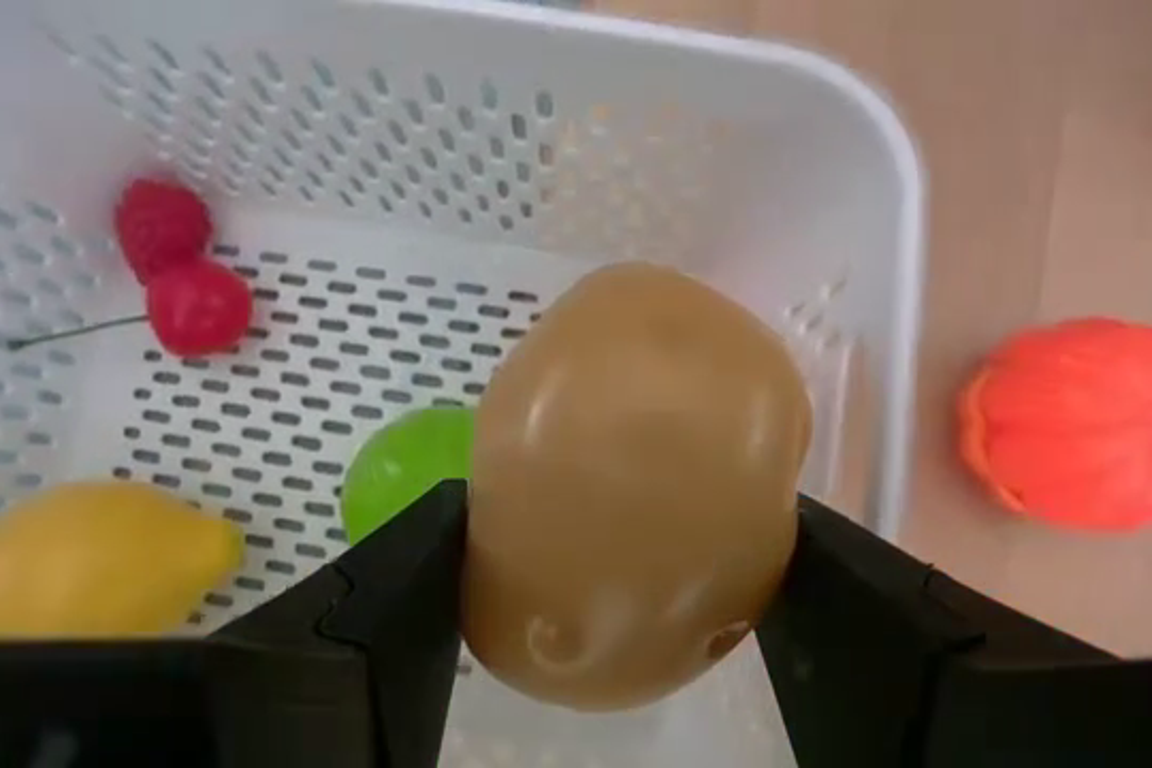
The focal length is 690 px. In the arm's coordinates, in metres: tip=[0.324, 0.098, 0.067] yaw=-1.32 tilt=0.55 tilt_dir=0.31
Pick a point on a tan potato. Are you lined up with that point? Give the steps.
Tan potato: at (632, 487)
Where the gripper would land: (612, 511)
Gap right in the picture ≈ 0.000 m
Gap up in the picture ≈ 0.001 m
Picture right, in the arm's axes = (cos(yaw), sin(yaw)) = (cos(-1.32), sin(-1.32)) = (0.248, -0.969)
Picture up, in the arm's axes = (-sin(yaw), cos(yaw)) = (0.969, 0.248)
Move = gap right × picture right + gap up × picture up = 0.000 × (0.248, -0.969) + 0.001 × (0.969, 0.248) = (0.001, 0.000) m
Target = tip + move = (0.324, 0.098) + (0.001, 0.000) = (0.325, 0.098) m
Length of the move = √(0.001² + 0.000²) = 0.001 m
Lined up (within 0.02 m)? 0.001 < 0.02, so yes
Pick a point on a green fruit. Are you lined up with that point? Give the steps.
Green fruit: at (404, 466)
Where the gripper would land: (612, 511)
Gap right in the picture ≈ -0.041 m
Gap up in the picture ≈ 0.010 m
Picture right, in the arm's axes = (cos(yaw), sin(yaw)) = (cos(-1.32), sin(-1.32)) = (0.248, -0.969)
Picture up, in the arm's axes = (-sin(yaw), cos(yaw)) = (0.969, 0.248)
Move = gap right × picture right + gap up × picture up = -0.041 × (0.248, -0.969) + 0.010 × (0.969, 0.248) = (0.000, 0.042) m
Target = tip + move = (0.324, 0.098) + (0.000, 0.042) = (0.324, 0.140) m
Length of the move = √(0.000² + 0.042²) = 0.042 m
Lined up (within 0.02 m)? 0.042 ≥ 0.02, so no
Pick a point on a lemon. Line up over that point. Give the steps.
Lemon: at (84, 560)
Where the gripper would land: (612, 511)
Gap right in the picture ≈ -0.110 m
Gap up in the picture ≈ -0.009 m
Picture right, in the arm's axes = (cos(yaw), sin(yaw)) = (cos(-1.32), sin(-1.32)) = (0.248, -0.969)
Picture up, in the arm's axes = (-sin(yaw), cos(yaw)) = (0.969, 0.248)
Move = gap right × picture right + gap up × picture up = -0.110 × (0.248, -0.969) + (-0.009) × (0.969, 0.248) = (-0.036, 0.104) m
Target = tip + move = (0.324, 0.098) + (-0.036, 0.104) = (0.288, 0.202) m
Length of the move = √((-0.036)² + 0.104²) = 0.110 m
Lined up already (within 0.02 m)? 0.110 ≥ 0.02, so no
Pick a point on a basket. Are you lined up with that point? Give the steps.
Basket: at (862, 193)
Where the gripper would land: (612, 511)
Gap right in the picture ≈ 0.045 m
Gap up in the picture ≈ 0.055 m
Picture right, in the arm's axes = (cos(yaw), sin(yaw)) = (cos(-1.32), sin(-1.32)) = (0.248, -0.969)
Picture up, in the arm's axes = (-sin(yaw), cos(yaw)) = (0.969, 0.248)
Move = gap right × picture right + gap up × picture up = 0.045 × (0.248, -0.969) + 0.055 × (0.969, 0.248) = (0.064, -0.030) m
Target = tip + move = (0.324, 0.098) + (0.064, -0.030) = (0.388, 0.068) m
Length of the move = √(0.064² + (-0.030)²) = 0.071 m
Lined up (within 0.02 m)? 0.071 ≥ 0.02, so no
